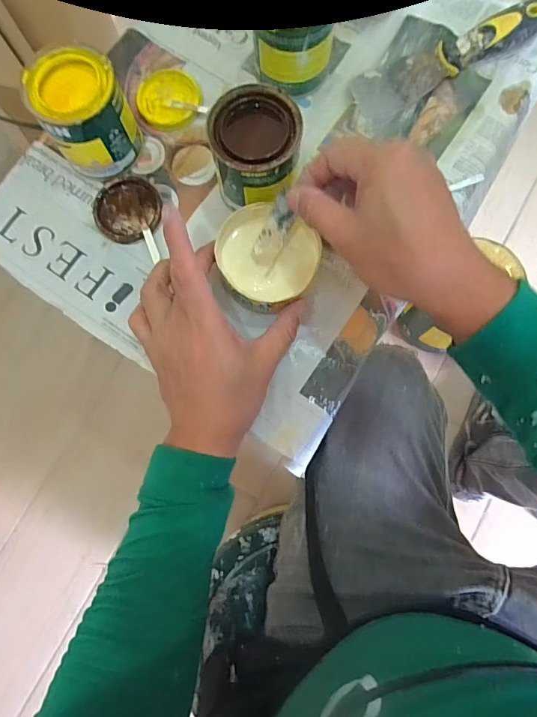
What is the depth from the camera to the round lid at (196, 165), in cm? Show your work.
Edges: (170, 166), (216, 166)
True span parallel to the image plane ≈ 4.2 cm
Span in the image = 216 − 170 = 46 px
Focal length ≈ 430 px
Depth = focal length × true span / span in the image = 430 × 4.2 / 46 = 39.3 cm
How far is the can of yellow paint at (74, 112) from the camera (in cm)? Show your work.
Edges: (53, 49), (110, 178)
True span parallel to the image plane ≈ 12.1 cm
Span in the image = √((110 − 53)² + (178 − 49)²) = 141 px
Depth = focal length × true span / span in the image = 430 × 12.1 / 141 = 36.9 cm
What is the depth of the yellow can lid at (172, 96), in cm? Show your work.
Edges: (134, 100), (203, 100)
True span parallel to the image plane ≈ 6.6 cm
Span in the image = 203 − 134 = 69 px
Depth = focal length × true span / span in the image = 430 × 6.6 / 69 = 41.1 cm
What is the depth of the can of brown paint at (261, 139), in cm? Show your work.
Edges: (254, 83), (254, 204)
True span parallel to the image plane ≈ 9.9 cm
Span in the image = 204 − 83 = 121 px
Depth = focal length × true span / span in the image = 430 × 9.9 / 121 = 35.2 cm
